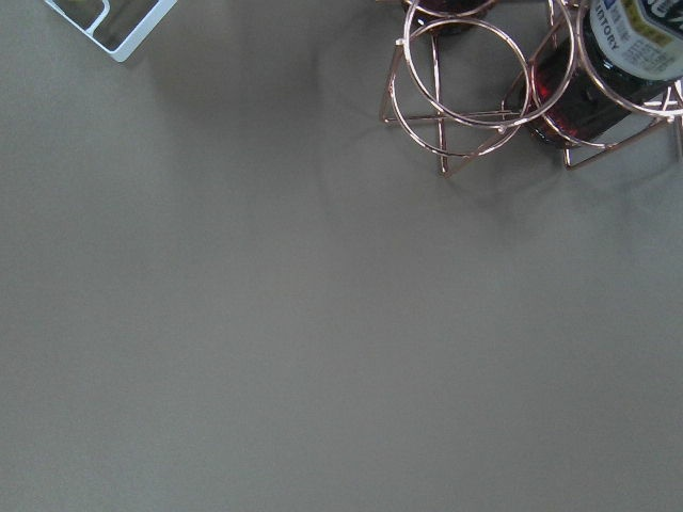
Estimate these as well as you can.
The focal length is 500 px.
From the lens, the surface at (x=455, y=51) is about 14.3 in away.
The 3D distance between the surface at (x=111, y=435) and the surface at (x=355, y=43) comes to 13.0 in.
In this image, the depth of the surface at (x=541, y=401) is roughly 13.7 in.
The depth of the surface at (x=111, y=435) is 13.5 in.
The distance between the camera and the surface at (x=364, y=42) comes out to 14.3 in.
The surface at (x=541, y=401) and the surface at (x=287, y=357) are 7.1 in apart.
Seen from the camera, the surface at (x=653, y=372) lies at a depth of 13.9 in.
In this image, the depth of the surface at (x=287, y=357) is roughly 13.7 in.
